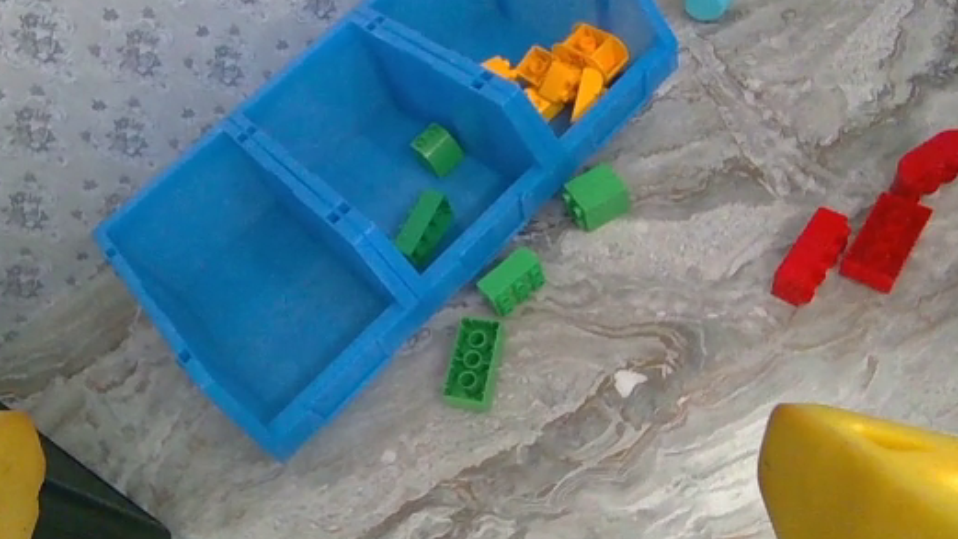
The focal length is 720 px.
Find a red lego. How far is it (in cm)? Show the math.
Position in the image: (881, 249)
Endpoints: (864, 281), (908, 196)
Apparent span = sqrt((908 - 864)**2 + (281 - 196)**2) = 96 px
Physical span ~ 6.7 cm
Depth = focal length * physical span / apparent span = 720 * 6.7 / 96 = 50.2 cm
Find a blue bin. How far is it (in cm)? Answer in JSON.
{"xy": [256, 251], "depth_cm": 67.9}
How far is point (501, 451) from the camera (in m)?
0.503
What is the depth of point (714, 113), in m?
0.610
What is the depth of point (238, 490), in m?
0.549
